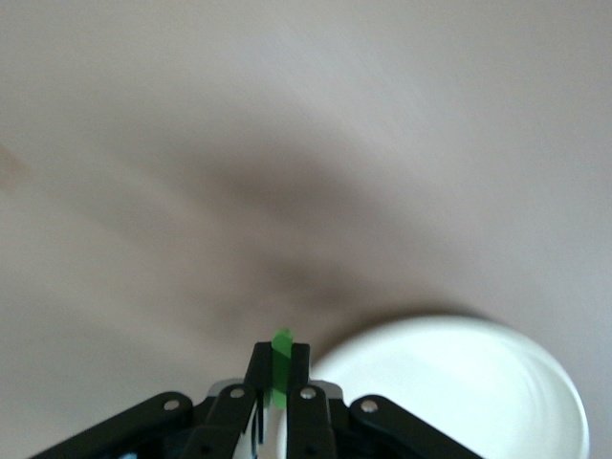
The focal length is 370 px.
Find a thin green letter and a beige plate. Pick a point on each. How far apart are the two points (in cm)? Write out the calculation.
Thin green letter: pixel (282, 355), depth ≈ 15.1 cm
Beige plate: pixel (458, 382), depth ≈ 25.0 cm
Difference in the image plane ≈ 12.4 cm
Depth difference = 25.0 - 15.1 = 9.9 cm
Total distance = √(difference in the image plane² + depth difference²) = √(12.4² + 9.9²) = 15.9 cm
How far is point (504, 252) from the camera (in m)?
0.23
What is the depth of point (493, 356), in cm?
24.2
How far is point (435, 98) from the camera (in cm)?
20.7
